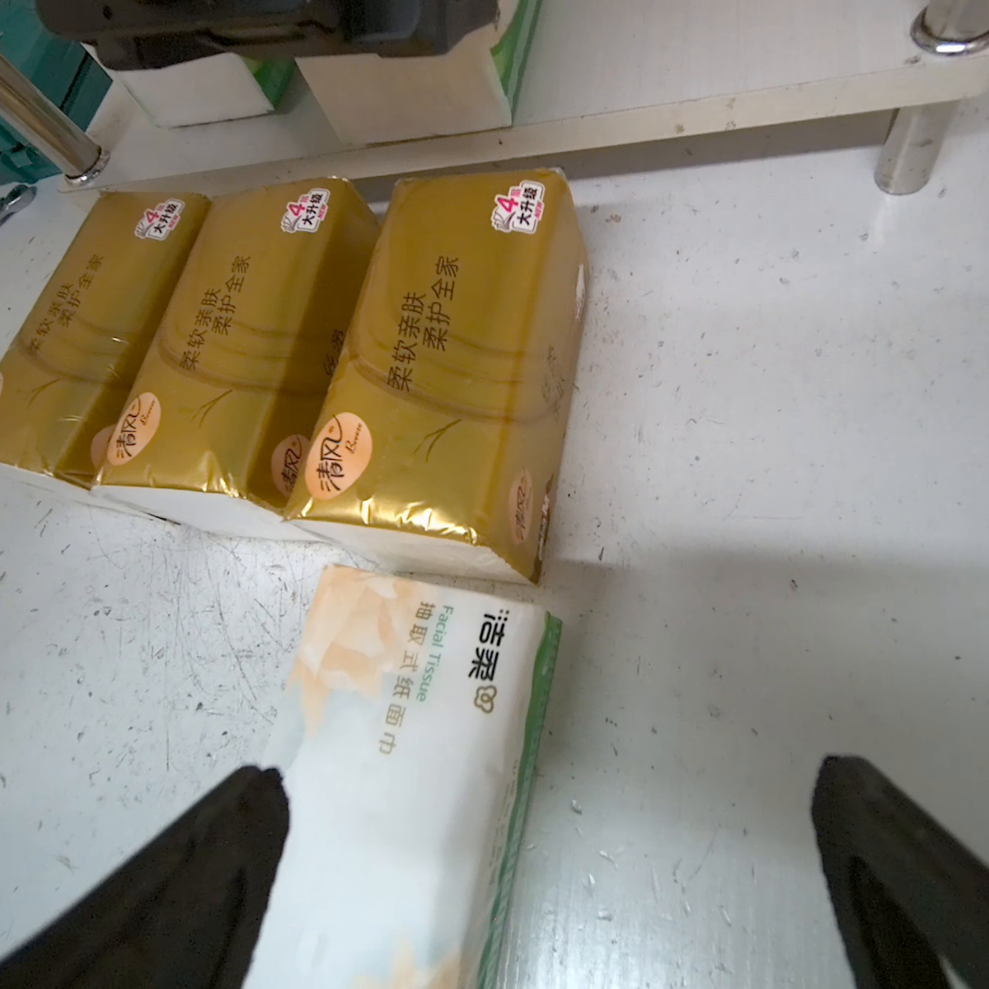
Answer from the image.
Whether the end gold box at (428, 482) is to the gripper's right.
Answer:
nope
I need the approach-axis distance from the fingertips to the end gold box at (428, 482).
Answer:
11 cm more.
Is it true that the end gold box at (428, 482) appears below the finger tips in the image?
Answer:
Nope.
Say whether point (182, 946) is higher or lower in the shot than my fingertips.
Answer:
Point (182, 946) is lower in the shot.
